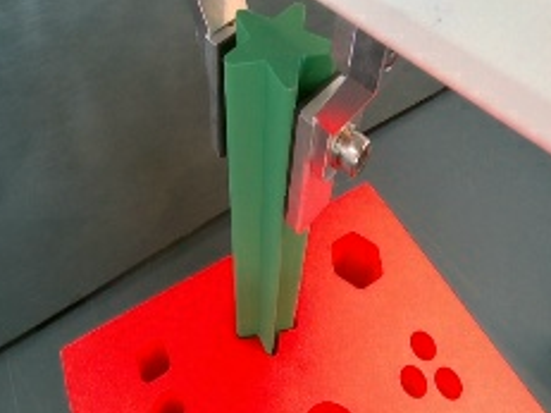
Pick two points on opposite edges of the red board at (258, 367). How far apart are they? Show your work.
True size ~ 25.6 cm
Edge pixels: (65, 367), (509, 367)
Size in pixels = 509 - 65 = 444 px
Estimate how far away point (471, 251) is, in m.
0.319
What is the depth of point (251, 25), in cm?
12.4
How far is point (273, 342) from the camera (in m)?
0.206
